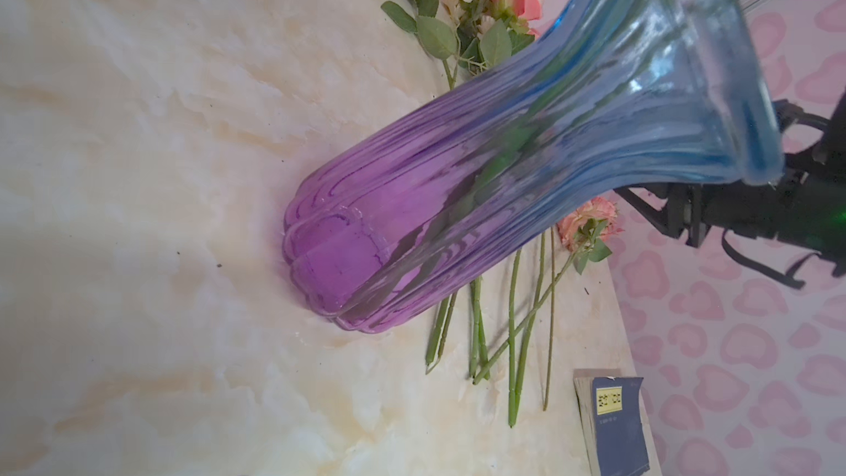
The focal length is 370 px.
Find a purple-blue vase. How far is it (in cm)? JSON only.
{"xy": [633, 98], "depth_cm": 11.1}
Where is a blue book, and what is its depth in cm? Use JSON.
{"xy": [607, 395], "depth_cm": 49.1}
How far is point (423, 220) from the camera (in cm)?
17.4
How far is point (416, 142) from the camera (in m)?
0.165
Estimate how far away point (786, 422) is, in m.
0.568
